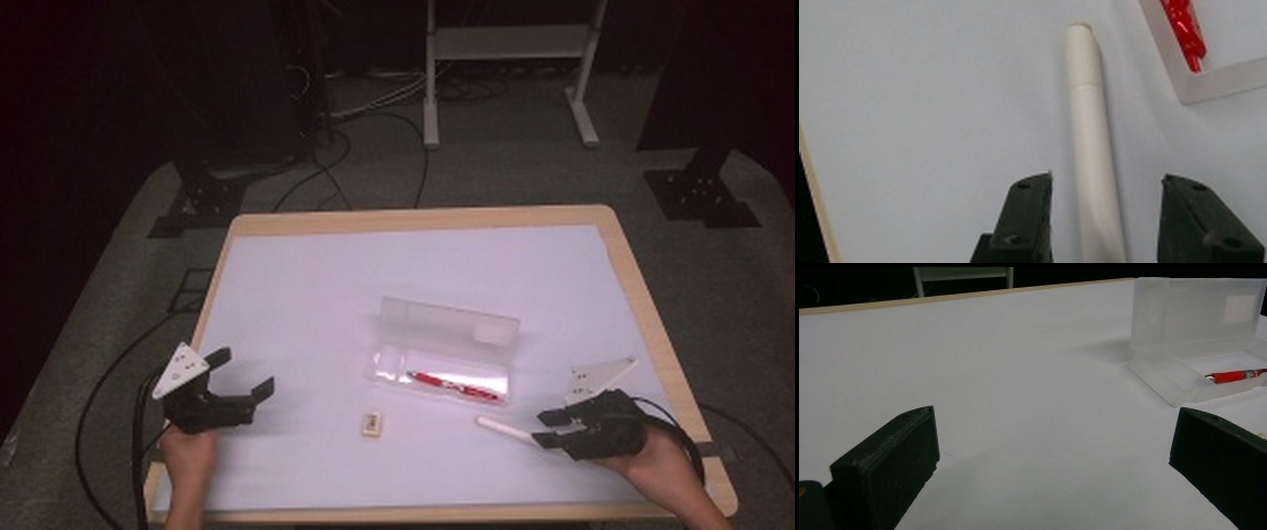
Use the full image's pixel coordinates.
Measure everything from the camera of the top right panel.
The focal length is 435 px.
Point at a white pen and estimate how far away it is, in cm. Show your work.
Location: (1095, 168)
Edge pixels: (1081, 223), (1120, 218)
Size in the image = √((1120 − 1081)² + (223 − 218)²) = 39 px
Real size ≈ 1.3 cm
Distance = focal length × real size / size in the image = 435 × 1.3 / 39 = 14.5 cm
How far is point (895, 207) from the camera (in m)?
0.153
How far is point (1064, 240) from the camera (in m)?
0.144
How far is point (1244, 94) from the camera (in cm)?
15.8
